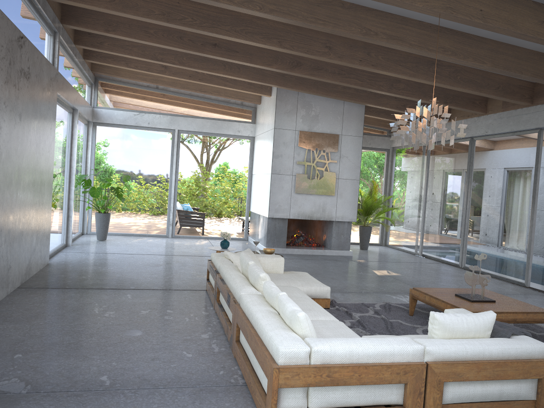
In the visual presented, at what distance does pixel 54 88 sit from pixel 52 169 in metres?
1.24

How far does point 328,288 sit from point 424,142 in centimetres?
207

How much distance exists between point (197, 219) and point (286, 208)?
9.18 ft

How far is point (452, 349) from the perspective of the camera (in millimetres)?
2992

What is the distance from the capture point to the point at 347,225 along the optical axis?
10.7m

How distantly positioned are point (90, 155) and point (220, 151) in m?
3.11

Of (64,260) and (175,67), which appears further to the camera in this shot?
(175,67)

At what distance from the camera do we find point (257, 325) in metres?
3.28

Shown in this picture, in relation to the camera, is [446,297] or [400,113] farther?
[400,113]

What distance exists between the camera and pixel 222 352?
404cm

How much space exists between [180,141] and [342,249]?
4764mm

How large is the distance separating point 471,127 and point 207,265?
6.45 metres

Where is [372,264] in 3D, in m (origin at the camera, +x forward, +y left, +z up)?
(9.51, -2.02, -1.23)

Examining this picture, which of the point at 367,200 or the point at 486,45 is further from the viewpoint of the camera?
the point at 367,200

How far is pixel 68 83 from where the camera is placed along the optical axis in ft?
26.6

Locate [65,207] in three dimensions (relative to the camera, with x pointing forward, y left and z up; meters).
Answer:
(9.16, 4.01, -0.07)

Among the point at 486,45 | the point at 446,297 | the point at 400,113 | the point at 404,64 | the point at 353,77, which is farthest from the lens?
the point at 400,113

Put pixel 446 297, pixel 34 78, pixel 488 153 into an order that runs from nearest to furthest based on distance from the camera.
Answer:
pixel 446 297, pixel 34 78, pixel 488 153

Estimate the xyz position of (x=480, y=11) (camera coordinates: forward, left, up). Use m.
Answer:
(5.08, -2.25, 2.07)

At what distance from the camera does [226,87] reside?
10.3 meters

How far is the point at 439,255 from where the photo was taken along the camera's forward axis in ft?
35.2

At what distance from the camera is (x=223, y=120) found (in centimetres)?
1188

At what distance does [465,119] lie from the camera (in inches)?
387
